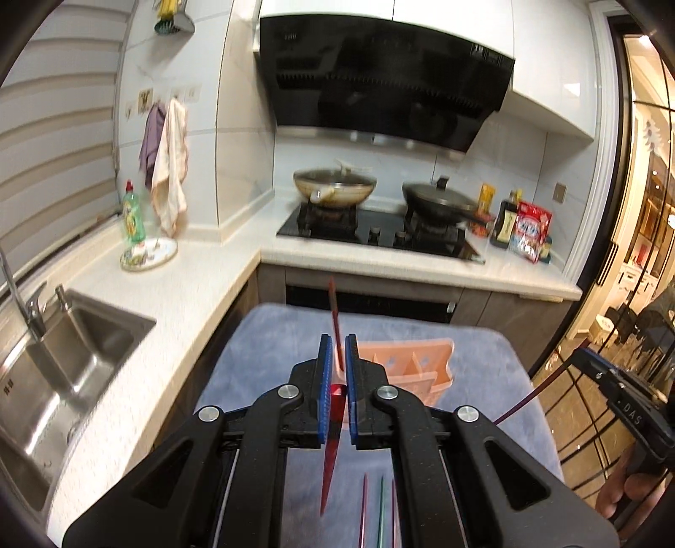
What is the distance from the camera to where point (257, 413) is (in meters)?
0.068

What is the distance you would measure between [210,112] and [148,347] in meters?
0.627

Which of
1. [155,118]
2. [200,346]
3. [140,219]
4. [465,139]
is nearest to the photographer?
[200,346]

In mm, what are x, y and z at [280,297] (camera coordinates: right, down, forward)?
(-197, 82, 871)

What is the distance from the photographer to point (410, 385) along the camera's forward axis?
0.320 m

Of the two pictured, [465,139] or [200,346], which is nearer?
[200,346]

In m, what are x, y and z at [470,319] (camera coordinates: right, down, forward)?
(0.492, 0.172, 0.872)

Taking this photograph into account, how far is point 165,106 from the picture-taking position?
53.8 cm

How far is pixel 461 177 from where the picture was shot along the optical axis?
1.152 m

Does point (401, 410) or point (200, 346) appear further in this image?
point (200, 346)

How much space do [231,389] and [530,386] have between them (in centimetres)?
65.5

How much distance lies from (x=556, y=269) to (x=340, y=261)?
3.487 ft

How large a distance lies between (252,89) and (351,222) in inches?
25.94

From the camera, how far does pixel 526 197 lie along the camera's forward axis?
1.153m

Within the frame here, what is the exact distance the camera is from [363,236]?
0.922 m

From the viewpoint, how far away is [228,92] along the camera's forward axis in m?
0.590

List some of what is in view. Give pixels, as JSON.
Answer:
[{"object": "red chopstick", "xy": [331, 455]}]

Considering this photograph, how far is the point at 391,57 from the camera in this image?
627 millimetres
